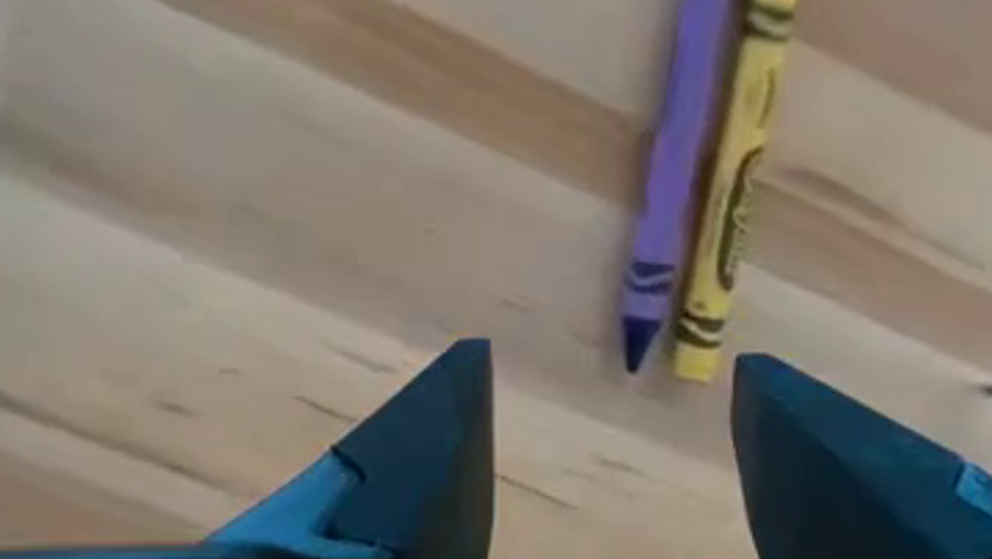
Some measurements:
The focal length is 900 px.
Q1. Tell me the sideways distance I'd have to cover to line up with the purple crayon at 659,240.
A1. 11 millimeters to the right

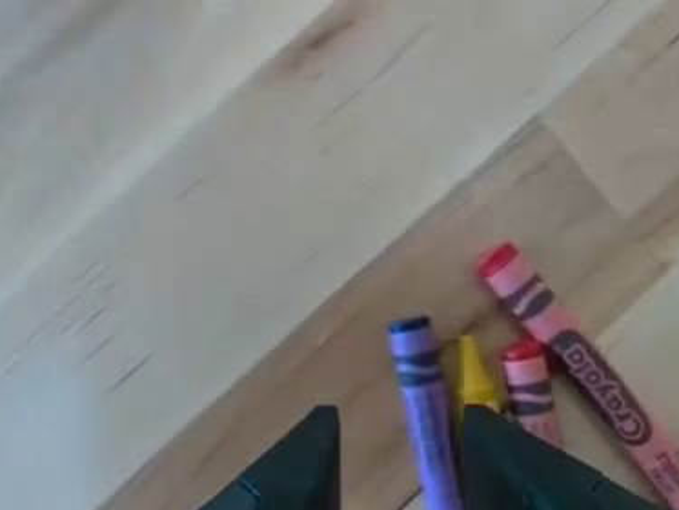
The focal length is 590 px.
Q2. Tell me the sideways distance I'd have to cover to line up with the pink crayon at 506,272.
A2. 21 millimeters to the right

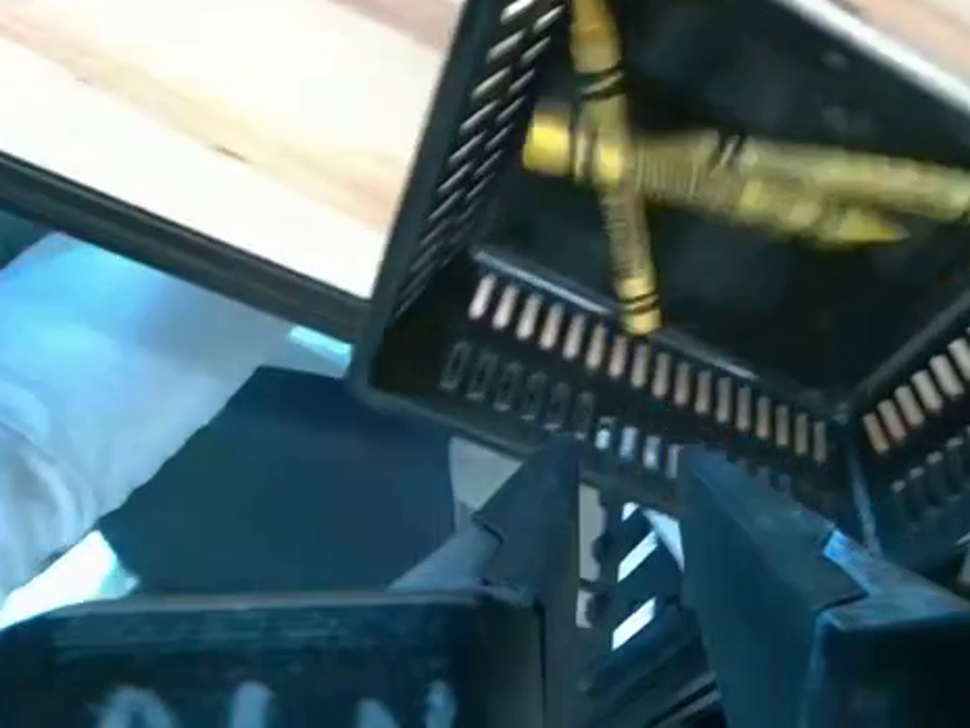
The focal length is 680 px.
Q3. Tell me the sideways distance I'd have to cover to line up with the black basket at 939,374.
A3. 92 millimeters to the right

